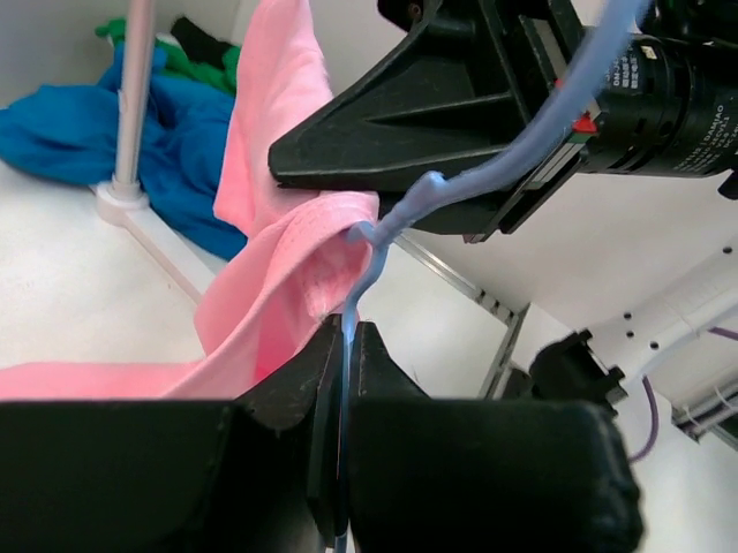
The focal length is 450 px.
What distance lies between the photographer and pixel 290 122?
0.159 metres

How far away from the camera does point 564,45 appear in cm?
14.4

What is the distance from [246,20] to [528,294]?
0.691m

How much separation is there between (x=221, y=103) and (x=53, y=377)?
39.0 cm

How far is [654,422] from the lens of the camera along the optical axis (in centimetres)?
66.6

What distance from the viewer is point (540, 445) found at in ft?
0.106

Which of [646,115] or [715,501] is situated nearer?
[646,115]

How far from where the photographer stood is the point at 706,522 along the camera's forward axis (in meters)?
0.568

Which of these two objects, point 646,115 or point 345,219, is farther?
point 646,115

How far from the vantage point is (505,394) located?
57.3cm

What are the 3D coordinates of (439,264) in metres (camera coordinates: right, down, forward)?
(0.119, -0.028, 0.764)

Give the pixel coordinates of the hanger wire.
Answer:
(347,312)

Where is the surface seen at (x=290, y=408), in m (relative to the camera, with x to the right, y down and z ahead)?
(-0.013, 0.022, 0.077)

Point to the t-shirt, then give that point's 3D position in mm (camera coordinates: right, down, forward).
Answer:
[278,265], at (-28, -5, 143)

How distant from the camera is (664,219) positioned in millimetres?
629

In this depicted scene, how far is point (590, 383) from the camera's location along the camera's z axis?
431 millimetres

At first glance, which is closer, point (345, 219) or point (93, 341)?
point (345, 219)

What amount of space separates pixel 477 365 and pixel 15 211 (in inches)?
22.04

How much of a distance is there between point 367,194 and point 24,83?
2.286 ft
